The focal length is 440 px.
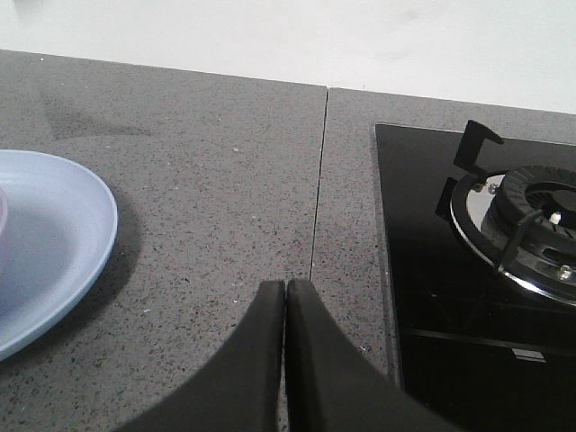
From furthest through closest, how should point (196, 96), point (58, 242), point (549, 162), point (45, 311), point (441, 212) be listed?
point (196, 96) > point (549, 162) > point (441, 212) > point (58, 242) > point (45, 311)

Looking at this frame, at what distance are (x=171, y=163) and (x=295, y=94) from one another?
209 mm

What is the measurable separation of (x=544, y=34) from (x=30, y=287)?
0.57m

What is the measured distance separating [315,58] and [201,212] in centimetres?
29.4

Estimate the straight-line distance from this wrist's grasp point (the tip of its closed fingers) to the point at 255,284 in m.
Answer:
0.20

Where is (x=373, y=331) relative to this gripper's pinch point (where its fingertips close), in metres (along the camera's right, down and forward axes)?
(0.054, 0.054, 0.168)

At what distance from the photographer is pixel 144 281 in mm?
309

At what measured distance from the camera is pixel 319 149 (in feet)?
1.52

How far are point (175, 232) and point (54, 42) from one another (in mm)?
407

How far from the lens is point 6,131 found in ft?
1.46

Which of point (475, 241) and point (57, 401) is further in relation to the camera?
point (475, 241)

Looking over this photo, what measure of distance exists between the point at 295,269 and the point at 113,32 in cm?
43.3

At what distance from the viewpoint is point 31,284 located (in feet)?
0.96

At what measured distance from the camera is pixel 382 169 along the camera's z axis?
0.43m

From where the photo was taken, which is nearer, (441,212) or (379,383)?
(379,383)

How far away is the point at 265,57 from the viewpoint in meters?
0.57

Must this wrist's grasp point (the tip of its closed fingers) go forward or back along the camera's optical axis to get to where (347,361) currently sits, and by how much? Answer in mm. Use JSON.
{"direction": "back", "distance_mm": 42}

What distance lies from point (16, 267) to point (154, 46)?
37.4cm

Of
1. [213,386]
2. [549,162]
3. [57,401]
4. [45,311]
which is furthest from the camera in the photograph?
[549,162]

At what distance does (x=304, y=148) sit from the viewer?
1.525 ft

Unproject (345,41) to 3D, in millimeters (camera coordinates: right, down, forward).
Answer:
(68, -196, 550)

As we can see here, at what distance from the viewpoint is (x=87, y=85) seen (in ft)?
1.77

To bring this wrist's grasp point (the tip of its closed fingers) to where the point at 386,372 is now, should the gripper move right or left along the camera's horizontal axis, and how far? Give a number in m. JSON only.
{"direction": "right", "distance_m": 0.057}

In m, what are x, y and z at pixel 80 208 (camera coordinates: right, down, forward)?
(-0.161, 0.006, 0.345)

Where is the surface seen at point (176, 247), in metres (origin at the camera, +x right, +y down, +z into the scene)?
(-0.085, 0.035, 0.336)

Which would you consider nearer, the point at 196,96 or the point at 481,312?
the point at 481,312

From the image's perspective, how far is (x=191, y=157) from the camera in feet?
1.43
